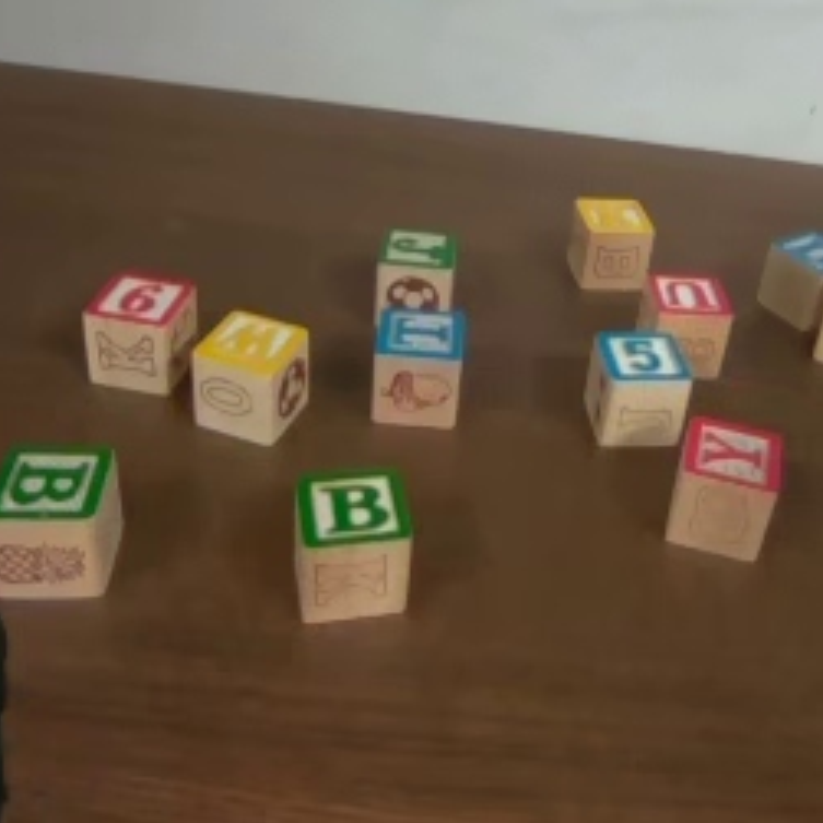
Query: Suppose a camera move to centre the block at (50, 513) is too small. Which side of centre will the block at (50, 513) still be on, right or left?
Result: left
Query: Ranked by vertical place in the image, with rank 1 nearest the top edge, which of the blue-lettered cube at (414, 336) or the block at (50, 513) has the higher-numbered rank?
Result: the block
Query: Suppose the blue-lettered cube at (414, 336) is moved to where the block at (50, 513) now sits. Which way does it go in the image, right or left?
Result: left
